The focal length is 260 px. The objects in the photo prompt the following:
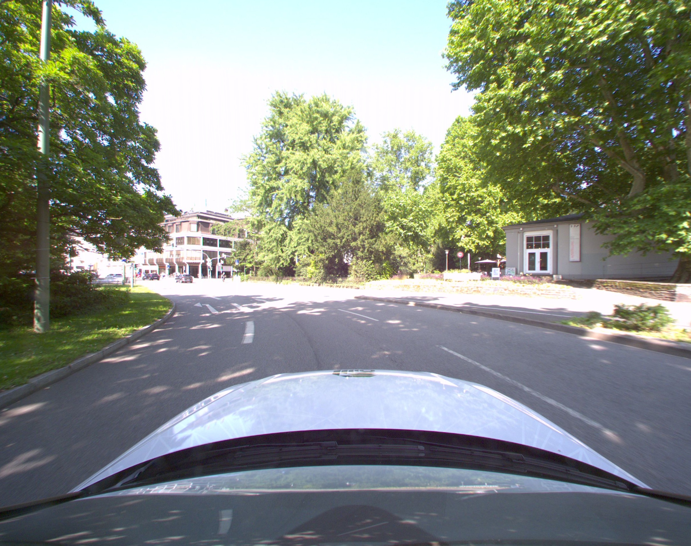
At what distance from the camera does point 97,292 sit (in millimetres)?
9776

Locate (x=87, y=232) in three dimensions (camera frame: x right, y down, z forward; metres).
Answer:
(-8.82, -1.30, 8.69)

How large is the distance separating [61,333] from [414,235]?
2772 centimetres

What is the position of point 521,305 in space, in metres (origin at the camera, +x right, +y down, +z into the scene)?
(6.77, 1.32, 10.25)

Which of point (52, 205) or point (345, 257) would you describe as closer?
point (52, 205)

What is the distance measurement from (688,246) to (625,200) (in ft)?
13.2

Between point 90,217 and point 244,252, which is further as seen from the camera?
point 244,252

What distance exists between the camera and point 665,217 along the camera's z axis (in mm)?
13990

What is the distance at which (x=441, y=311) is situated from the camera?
9840 mm

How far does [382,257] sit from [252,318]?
56.5 feet

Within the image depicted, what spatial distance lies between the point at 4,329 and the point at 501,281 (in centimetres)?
1933

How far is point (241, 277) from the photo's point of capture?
45558mm

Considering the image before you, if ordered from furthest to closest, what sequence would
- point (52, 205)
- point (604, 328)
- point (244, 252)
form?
point (244, 252) → point (52, 205) → point (604, 328)

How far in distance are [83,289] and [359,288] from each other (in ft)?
56.5

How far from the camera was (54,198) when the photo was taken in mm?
6370

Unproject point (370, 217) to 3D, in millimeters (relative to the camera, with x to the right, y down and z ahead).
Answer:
(1679, -4558, 22023)

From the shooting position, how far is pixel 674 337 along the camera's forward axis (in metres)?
4.89

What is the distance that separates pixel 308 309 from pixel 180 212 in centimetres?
679

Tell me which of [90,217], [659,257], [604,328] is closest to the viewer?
[604,328]

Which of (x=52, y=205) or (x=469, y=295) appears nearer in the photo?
(x=52, y=205)

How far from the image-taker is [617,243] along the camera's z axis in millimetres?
15940

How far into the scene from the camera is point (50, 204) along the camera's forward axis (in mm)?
6271

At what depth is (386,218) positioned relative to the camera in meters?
29.4
